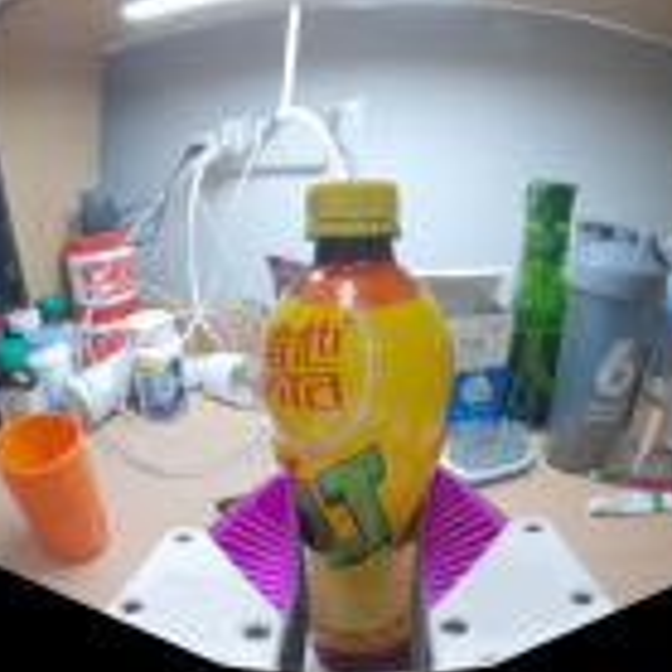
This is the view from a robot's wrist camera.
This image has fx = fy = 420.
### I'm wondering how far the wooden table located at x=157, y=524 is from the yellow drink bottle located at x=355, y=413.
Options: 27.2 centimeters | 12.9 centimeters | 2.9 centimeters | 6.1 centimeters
27.2 centimeters

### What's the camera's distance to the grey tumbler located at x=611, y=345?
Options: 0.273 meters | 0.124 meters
0.273 meters

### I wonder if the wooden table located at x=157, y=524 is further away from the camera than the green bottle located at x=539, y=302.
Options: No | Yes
No

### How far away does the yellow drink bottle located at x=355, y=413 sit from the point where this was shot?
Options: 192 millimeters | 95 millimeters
95 millimeters

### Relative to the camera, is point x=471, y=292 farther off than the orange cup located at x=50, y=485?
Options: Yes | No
Yes

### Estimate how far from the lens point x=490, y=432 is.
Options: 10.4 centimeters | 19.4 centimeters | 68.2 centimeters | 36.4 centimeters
36.4 centimeters

